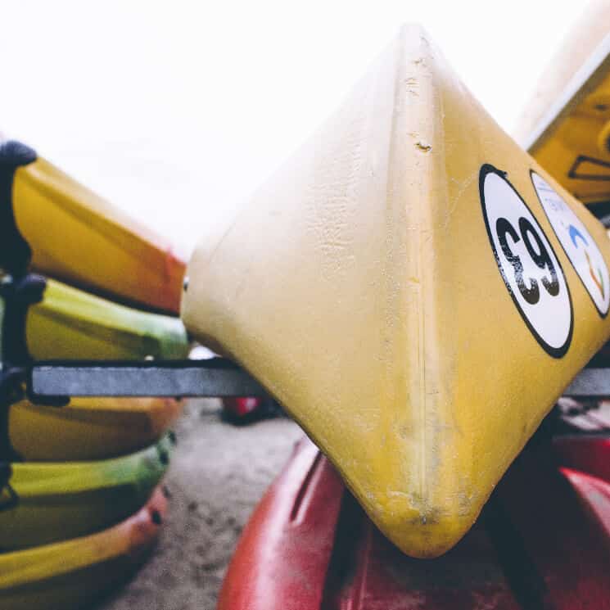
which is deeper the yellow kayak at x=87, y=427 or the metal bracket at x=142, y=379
yellow kayak
